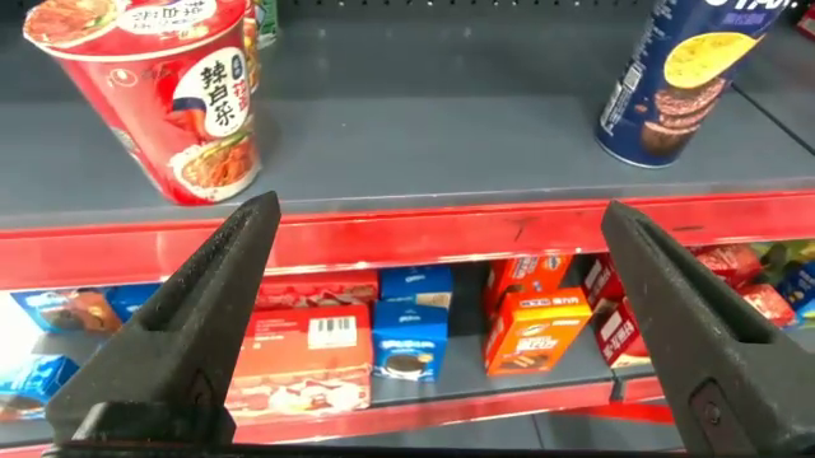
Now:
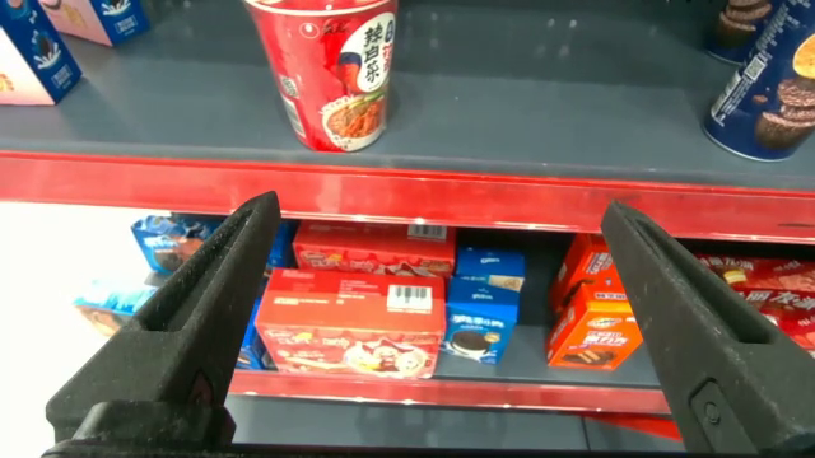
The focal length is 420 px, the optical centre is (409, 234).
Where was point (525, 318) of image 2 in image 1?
[458, 331]
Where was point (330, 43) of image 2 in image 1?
[157, 90]
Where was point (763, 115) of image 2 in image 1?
[646, 124]
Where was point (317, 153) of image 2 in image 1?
[183, 207]
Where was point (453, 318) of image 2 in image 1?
[382, 344]
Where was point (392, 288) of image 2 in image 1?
[313, 322]
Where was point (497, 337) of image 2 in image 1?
[430, 357]
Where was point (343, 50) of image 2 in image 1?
[175, 96]
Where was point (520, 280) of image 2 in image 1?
[447, 295]
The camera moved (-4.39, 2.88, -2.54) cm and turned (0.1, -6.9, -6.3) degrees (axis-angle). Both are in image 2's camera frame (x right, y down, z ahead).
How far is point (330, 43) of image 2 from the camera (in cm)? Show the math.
Match in image 1: (157, 90)
Lens distortion: small
Without the rotation = (157, 90) rotated by (-0.1, 6.9, 6.3) degrees = (237, 77)
Parallax in x = 237 - 330 = -93 px
Pixels from centre = 237 - 409 = -172 px
Depth = (focal length * move right - pixels from centre * move ahead) / parallax = (420 * (-4.39) - (-172) * (-2.54)) / (-93) = (-1843.8 - 436.88) / (-93) = -2280.68 / (-93) = 24.5 cm
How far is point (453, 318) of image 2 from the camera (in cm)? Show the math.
Match in image 1: (382, 344)
Lens distortion: small
Without the rotation = (382, 344) rotated by (-0.1, 6.9, 6.3) degrees = (421, 344)
Parallax in x = 421 - 453 = -32 px
Pixels from centre = 421 - 409 = 12 px
Depth = (focal length * move right - pixels from centre * move ahead) / parallax = (420 * (-4.39) - 12 * (-2.54)) / (-32) = (-1843.8 - (-30.48)) / (-32) = -1813.32 / (-32) = 56.7 cm
